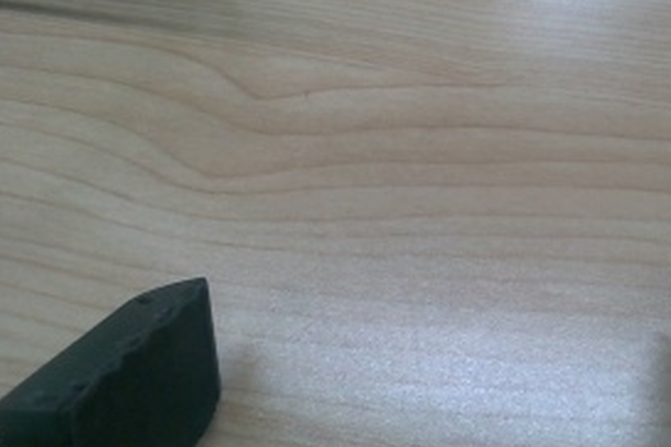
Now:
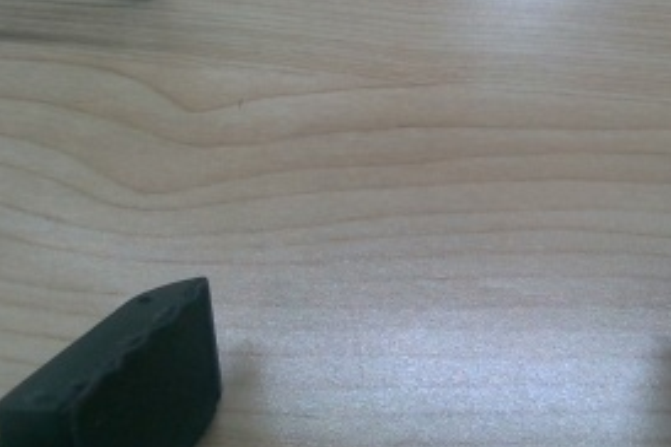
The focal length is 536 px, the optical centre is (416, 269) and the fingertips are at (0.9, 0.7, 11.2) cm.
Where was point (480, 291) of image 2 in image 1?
[540, 295]
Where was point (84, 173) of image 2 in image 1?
[153, 153]
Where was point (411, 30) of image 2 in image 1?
[479, 30]
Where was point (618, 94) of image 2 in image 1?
out of view
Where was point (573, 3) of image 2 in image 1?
[642, 12]
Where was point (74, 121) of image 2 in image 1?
[145, 102]
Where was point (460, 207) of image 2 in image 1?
[523, 210]
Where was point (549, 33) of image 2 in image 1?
[616, 40]
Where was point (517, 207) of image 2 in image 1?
[580, 214]
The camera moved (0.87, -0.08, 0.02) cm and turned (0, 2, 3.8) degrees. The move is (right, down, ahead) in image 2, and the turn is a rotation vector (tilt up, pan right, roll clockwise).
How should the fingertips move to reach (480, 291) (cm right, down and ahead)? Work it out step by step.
Match in image 1: (540, 295)
Lens distortion: small
Without the rotation = (540, 295) rotated by (0, -2, -3.8) degrees = (522, 287)
Parallax in x = 522 - 480 = 42 px
Pixels from centre = 522 - 416 = 106 px
Depth = (focal length * move right - pixels from centre * move ahead) / parallax = (536 * 0.87 - 106 * 0.02) / 42 = (466.32 - 2.12) / 42 = 464.2 / 42 = 11.1 cm
Right of the camera = (x - centre x) * depth / focal length = (480 - 416) * 11.1 / 536 = 1.3 cm
Down from the camera = (y - centre y) * depth / focal length = (291 - 269) * 11.1 / 536 = 0.5 cm
From the fingertips = (right, down, depth) - fingertips = (1.3, 0.5, 11.1) - (0.9, 0.7, 11.2) = (0.4, -0.2, -0.1) cm
If I closed now, would that point be between the fingertips? yes
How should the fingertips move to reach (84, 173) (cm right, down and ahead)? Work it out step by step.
Match in image 1: (153, 153)
Lens distortion: small
Without the rotation = (153, 153) rotated by (0, -2, -3.8) degrees = (122, 170)
Parallax in x = 122 - 84 = 38 px
Pixels from centre = 122 - 416 = -294 px
Depth = (focal length * move right - pixels from centre * move ahead) / parallax = (536 * 0.87 - (-294) * 0.02) / 38 = (466.32 - (-5.88)) / 38 = 472.2 / 38 = 12.4 cm
Right of the camera = (x - centre x) * depth / focal length = (84 - 416) * 12.4 / 536 = -7.7 cm
Down from the camera = (y - centre y) * depth / focal length = (173 - 269) * 12.4 / 536 = -2.2 cm
From the fingertips = (right, down, depth) - fingertips = (-7.7, -2.2, 12.4) - (0.9, 0.7, 11.2) = (-8.6, -2.9, 1.2) cm
If I closed now, would that point be between the fingertips? no
